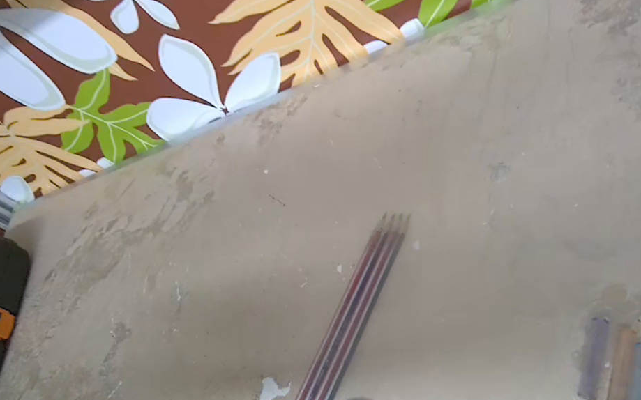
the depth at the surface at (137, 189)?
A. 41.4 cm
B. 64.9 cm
B
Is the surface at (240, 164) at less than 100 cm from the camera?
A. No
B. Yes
B
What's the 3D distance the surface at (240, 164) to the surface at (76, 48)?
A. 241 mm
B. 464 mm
A
